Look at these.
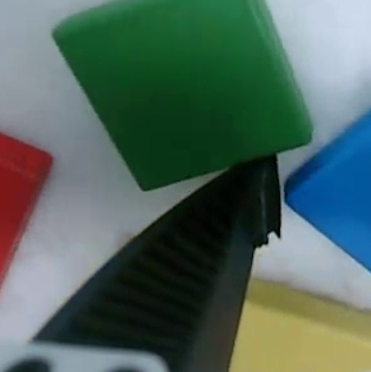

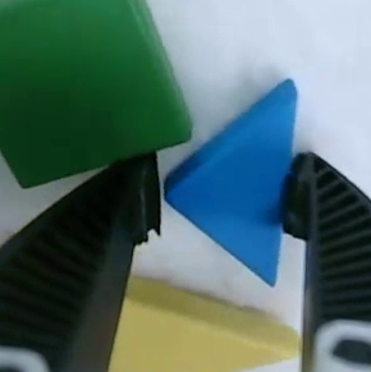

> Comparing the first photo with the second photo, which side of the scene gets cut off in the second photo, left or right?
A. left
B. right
A
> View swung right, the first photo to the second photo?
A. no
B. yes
B
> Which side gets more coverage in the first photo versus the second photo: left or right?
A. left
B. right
A
